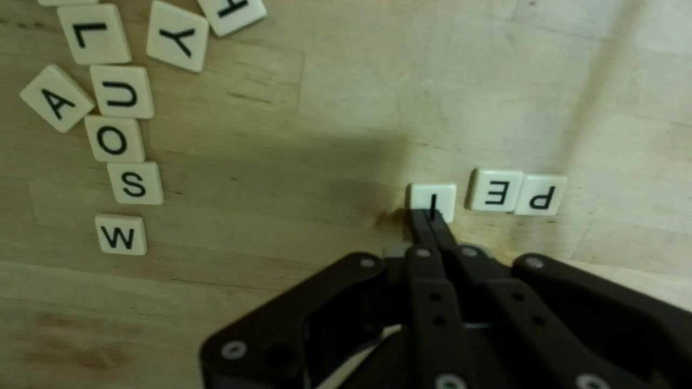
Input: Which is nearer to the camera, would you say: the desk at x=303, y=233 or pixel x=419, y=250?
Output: pixel x=419, y=250
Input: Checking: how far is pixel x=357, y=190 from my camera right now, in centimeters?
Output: 16.8 cm
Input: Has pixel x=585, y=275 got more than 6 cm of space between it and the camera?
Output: yes
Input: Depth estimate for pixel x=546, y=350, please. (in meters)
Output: 0.077 m
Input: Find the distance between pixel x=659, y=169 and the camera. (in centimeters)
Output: 16.4 cm
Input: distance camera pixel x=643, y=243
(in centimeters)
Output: 18.3 cm
